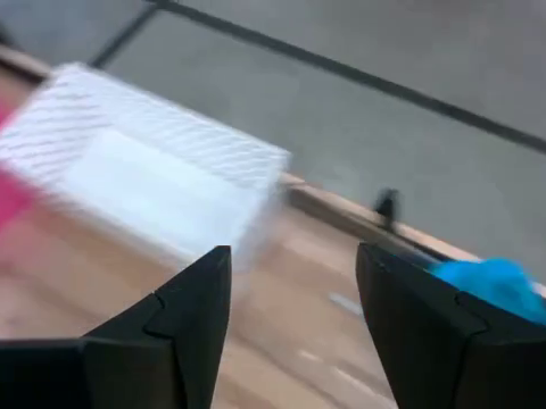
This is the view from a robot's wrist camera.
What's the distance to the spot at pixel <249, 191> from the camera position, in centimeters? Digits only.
48.8

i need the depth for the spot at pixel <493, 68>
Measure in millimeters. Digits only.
1811

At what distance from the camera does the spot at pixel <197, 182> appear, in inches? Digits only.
19.4

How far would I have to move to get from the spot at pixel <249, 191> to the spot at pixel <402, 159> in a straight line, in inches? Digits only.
48.4

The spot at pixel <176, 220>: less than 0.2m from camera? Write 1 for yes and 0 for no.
0

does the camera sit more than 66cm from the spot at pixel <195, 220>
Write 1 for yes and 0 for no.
0

